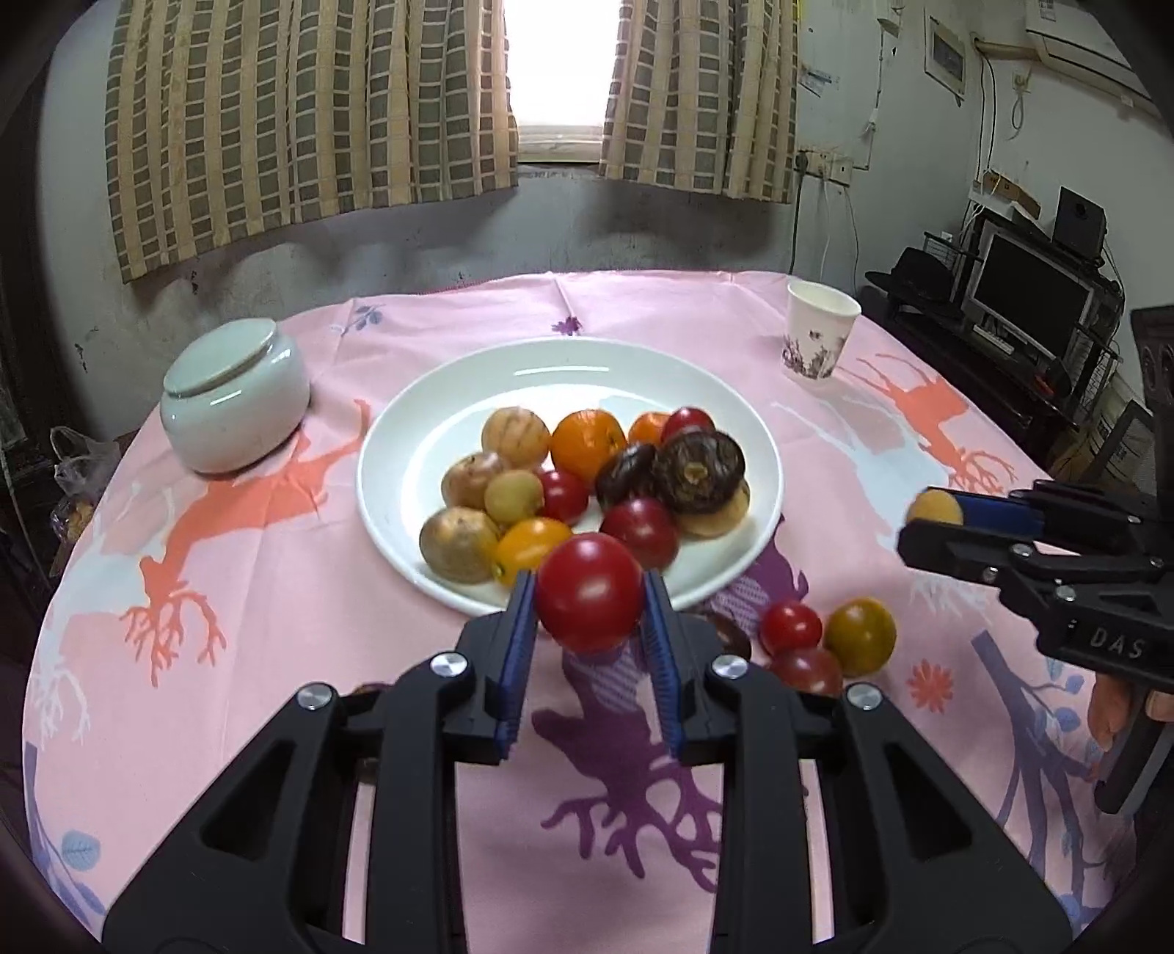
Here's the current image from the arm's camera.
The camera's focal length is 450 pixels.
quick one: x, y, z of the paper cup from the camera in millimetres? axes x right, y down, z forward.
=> (202, -117, 344)
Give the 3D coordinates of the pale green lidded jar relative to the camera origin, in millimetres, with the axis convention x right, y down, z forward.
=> (-246, -47, 241)
